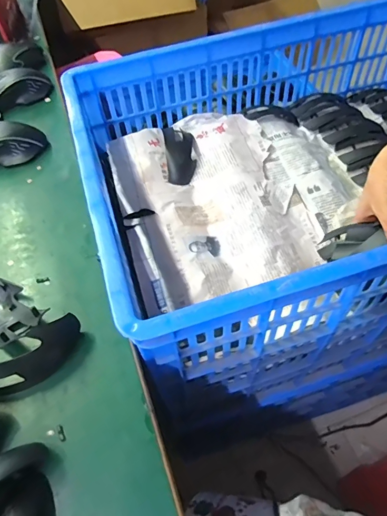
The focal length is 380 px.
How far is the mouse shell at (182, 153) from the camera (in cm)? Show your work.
Endpoints: (177, 129), (184, 185)
Actual size ≈ 9.1 cm
Size in the image = √((184 − 177)² + (185 − 129)²) = 56 px
Depth = focal length × actual size ÷ size in the image = 380 × 9.1 ÷ 56 = 61.8 cm
